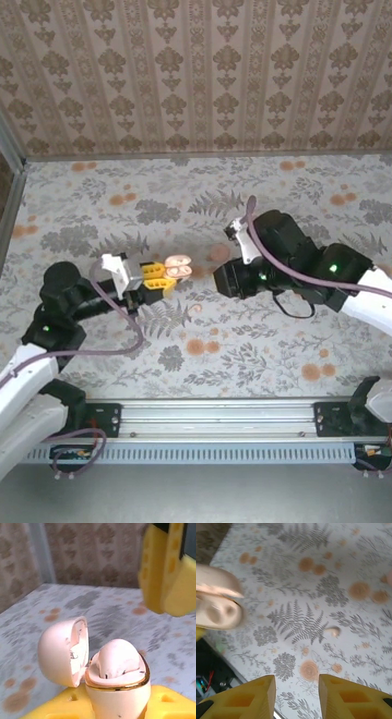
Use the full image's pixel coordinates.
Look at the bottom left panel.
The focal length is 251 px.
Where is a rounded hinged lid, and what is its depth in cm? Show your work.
Position in the image: (63, 650)
Edges: (63, 621), (63, 685)
Size in pixels = 685 - 621 = 64 px
True size: about 2.1 cm
Depth = focal length * true size / size in pixels = 251 * 2.1 / 64 = 8.2 cm
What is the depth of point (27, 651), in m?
0.558
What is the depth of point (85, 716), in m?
0.069
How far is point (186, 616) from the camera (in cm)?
62.0
